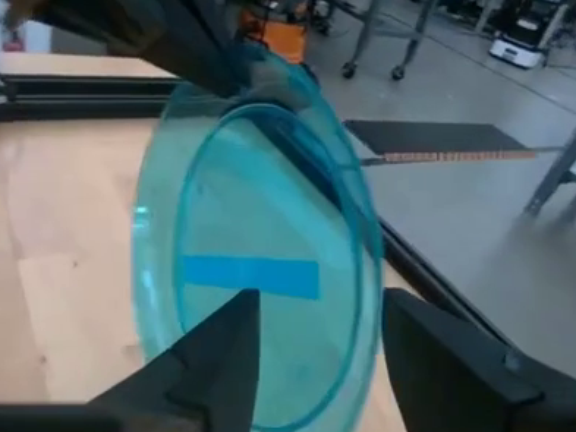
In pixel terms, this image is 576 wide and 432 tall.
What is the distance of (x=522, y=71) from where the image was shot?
553.3 cm

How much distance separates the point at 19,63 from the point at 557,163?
109.84 inches

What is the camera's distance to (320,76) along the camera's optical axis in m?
3.79

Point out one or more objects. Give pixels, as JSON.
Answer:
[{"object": "cyan plate", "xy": [304, 343]}]

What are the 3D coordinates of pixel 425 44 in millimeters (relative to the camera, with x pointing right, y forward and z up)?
(1536, 5392, 1913)

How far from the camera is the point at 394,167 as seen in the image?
2834mm

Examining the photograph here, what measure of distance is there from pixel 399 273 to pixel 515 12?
6.59 meters

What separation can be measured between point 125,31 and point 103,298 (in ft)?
0.71

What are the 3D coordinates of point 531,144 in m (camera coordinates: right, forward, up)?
(1.889, 3.751, 0.556)

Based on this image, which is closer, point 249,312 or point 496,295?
point 249,312

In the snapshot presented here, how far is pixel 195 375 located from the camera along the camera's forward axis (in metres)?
0.07

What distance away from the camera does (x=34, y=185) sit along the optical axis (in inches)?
16.07

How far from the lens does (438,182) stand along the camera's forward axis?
9.227 ft

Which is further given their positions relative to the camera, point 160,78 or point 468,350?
point 160,78

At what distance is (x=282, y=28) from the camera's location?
314.2 cm

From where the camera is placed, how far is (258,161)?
168 millimetres

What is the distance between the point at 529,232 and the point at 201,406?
9.350 ft

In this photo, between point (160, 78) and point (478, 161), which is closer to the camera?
point (160, 78)
